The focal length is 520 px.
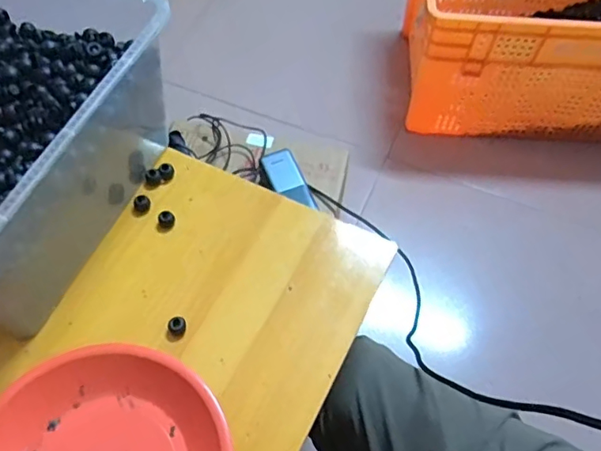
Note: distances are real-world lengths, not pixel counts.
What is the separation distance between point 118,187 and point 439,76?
2.516 ft

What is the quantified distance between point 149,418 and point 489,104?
3.135ft

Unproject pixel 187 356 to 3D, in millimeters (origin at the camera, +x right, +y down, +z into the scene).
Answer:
(-96, 112, 427)

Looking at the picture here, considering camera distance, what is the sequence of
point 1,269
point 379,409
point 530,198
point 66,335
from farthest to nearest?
point 530,198 > point 379,409 > point 66,335 > point 1,269

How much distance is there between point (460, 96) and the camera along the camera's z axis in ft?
3.61

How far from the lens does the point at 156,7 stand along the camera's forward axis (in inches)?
17.32

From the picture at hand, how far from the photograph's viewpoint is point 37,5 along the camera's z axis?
0.50 metres

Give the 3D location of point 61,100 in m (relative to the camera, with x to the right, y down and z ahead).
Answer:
(-0.200, -0.101, 0.449)

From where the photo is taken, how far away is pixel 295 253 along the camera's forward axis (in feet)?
1.55

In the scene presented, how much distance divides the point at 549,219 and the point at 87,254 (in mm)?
948

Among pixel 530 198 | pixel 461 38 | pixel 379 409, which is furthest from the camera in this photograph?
pixel 530 198

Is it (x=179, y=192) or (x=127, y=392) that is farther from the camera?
(x=179, y=192)

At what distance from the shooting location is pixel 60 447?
1.259 feet

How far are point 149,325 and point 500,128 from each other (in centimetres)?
95.6

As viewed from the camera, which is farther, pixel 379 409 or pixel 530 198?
pixel 530 198

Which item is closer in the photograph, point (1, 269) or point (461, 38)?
point (1, 269)

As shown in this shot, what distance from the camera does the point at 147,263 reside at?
1.567 ft

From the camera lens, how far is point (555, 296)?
1.17 m

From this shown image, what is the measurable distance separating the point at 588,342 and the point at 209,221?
103.5 cm

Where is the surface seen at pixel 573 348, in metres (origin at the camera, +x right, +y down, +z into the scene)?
(0.629, 0.290, 1.184)

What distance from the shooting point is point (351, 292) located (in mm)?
457

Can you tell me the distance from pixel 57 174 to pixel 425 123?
2.941 ft

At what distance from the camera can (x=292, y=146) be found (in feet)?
2.91
